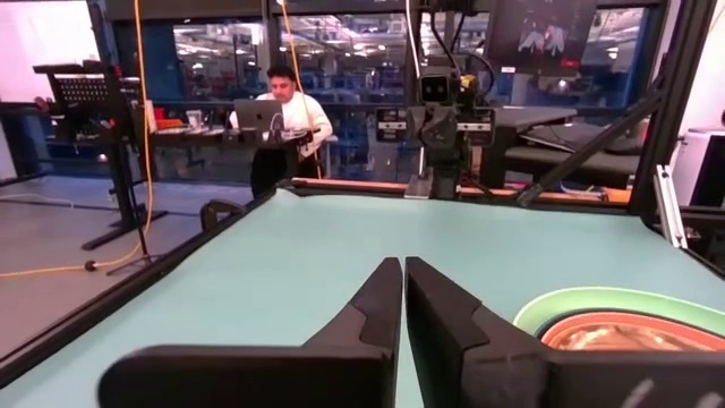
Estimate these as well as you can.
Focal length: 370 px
Which gripper-frame move puts the fingers right at the light green plate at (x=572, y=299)? Reply in plain English. -> Measured from the fingertips in the gripper frame, the light green plate lies 20cm right, 15cm down and 22cm forward.
